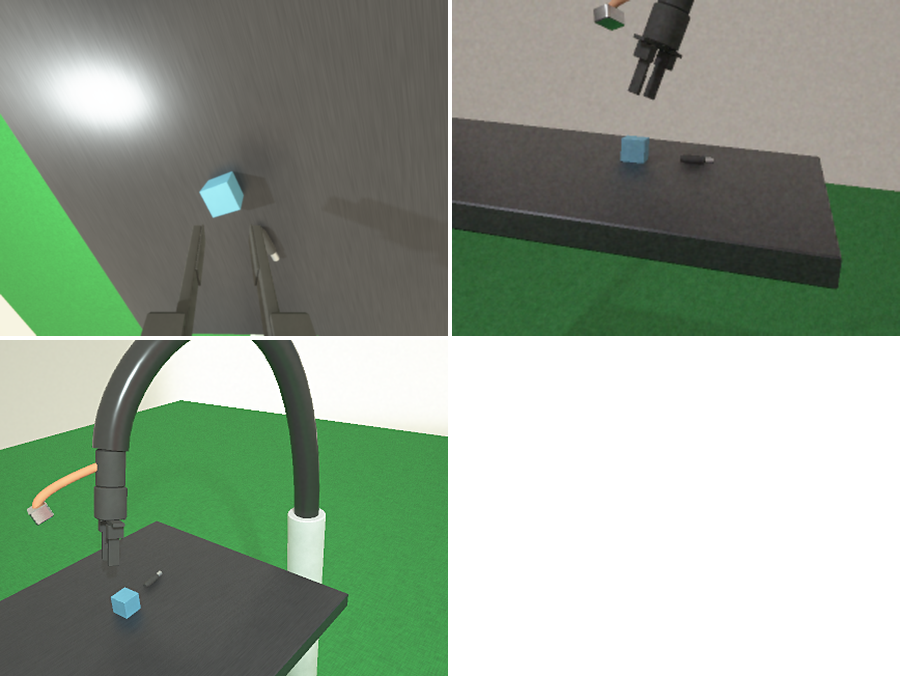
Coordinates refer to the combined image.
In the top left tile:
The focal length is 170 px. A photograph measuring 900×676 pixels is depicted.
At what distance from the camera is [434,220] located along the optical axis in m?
0.18

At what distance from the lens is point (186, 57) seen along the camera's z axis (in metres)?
0.18

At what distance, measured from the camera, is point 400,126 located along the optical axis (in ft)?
0.53

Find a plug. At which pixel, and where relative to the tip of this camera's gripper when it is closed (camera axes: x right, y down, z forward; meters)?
(270, 246), offset (0.056, 0.053, 0.094)

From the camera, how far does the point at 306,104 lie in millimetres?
171

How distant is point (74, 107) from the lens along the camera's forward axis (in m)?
0.23

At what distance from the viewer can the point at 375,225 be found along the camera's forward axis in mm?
194

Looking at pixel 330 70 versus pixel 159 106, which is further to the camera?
pixel 159 106

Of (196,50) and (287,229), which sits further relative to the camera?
(287,229)

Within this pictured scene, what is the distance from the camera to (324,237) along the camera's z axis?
211 mm

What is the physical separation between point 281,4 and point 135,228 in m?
0.33

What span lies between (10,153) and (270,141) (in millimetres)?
2549

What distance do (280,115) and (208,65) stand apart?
0.09m

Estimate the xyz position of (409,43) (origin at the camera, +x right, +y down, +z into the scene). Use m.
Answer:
(0.153, -0.103, 0.141)

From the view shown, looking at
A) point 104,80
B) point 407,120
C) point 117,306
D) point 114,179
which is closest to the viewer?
point 407,120

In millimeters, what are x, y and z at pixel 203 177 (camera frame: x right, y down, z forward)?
(-26, 11, 220)

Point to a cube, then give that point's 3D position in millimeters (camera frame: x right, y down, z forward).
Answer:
(222,195), at (-1, 29, 183)

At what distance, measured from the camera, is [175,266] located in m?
0.28

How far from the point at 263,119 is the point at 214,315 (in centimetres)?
33.7
